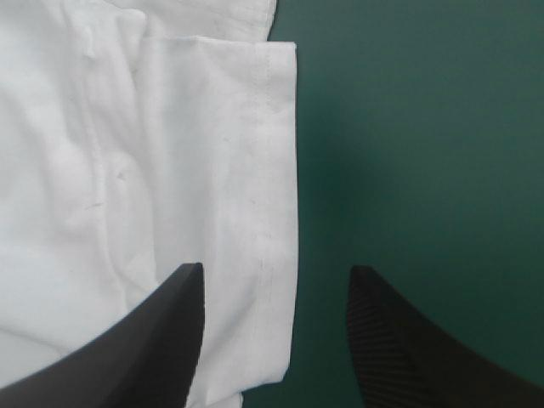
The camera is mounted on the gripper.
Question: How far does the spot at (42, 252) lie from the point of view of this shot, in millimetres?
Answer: The camera is 241 mm from the spot at (42, 252).

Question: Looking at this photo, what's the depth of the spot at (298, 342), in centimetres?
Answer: The spot at (298, 342) sits about 24.1 cm away.

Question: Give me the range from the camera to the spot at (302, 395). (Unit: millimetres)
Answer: 245 mm, roughly.

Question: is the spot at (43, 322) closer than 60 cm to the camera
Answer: Yes.

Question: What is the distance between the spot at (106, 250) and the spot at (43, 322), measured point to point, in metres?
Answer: Roughly 0.059 m in a straight line.

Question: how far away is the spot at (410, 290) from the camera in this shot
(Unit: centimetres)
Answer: I'd estimate 22.9 cm.

